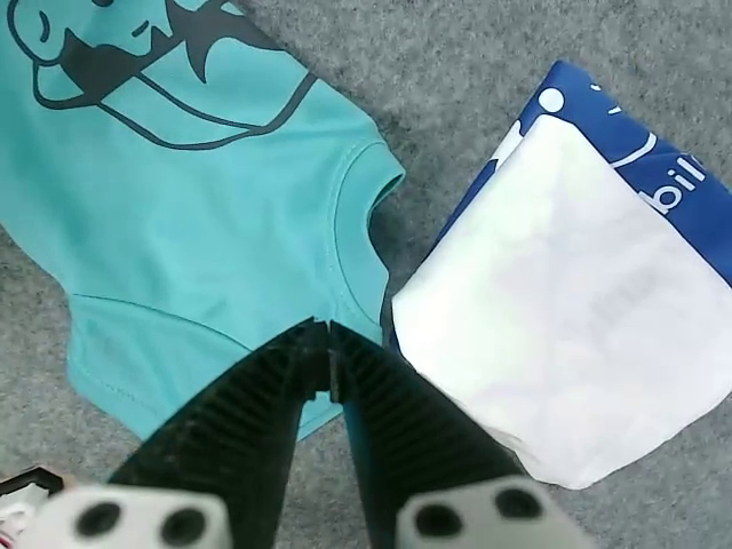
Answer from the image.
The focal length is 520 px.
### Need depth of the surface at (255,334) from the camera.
about 0.231 meters

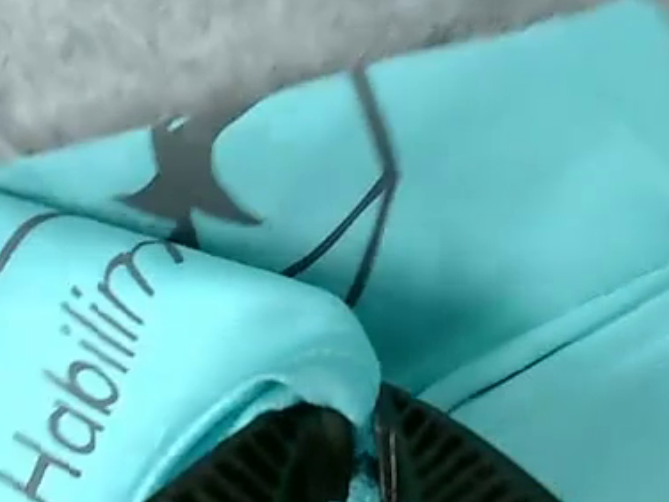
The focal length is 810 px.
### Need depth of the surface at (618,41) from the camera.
about 0.187 meters

